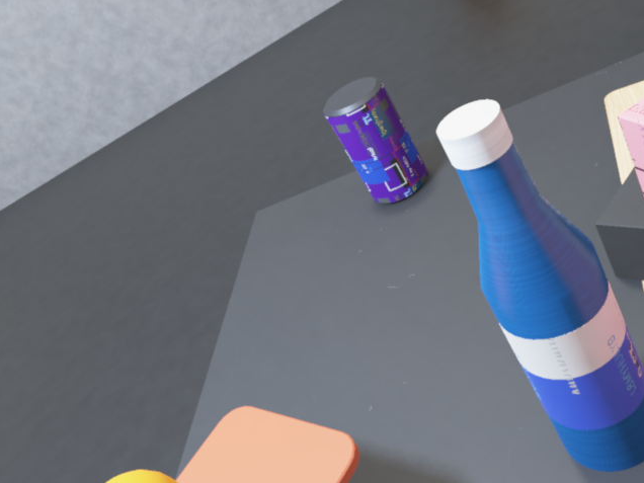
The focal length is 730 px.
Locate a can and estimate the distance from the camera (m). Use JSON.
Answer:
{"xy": [376, 140], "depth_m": 0.725}

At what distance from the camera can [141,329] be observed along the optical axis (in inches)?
87.08

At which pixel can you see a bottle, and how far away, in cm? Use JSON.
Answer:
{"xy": [550, 297], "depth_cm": 34.9}

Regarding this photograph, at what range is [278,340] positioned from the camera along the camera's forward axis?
0.685 m

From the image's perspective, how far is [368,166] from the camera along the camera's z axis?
745 millimetres

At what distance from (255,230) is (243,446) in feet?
1.451

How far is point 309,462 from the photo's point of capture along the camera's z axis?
1.411 ft

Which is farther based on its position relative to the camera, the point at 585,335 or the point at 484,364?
the point at 484,364

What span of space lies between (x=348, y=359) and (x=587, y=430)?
245 mm

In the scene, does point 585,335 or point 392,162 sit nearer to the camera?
point 585,335

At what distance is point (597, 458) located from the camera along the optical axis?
41.7 centimetres

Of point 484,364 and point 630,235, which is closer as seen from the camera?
point 630,235

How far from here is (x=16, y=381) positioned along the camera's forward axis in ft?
7.759

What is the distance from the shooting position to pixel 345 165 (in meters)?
2.375

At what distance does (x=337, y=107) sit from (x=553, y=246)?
1.342 ft

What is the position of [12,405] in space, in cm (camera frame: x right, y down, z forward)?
(-95.8, 50.8, 225.0)

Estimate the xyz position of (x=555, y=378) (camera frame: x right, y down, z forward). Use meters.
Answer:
(0.123, 0.072, 0.383)

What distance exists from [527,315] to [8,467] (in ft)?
6.480

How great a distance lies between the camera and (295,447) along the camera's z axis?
0.446 metres
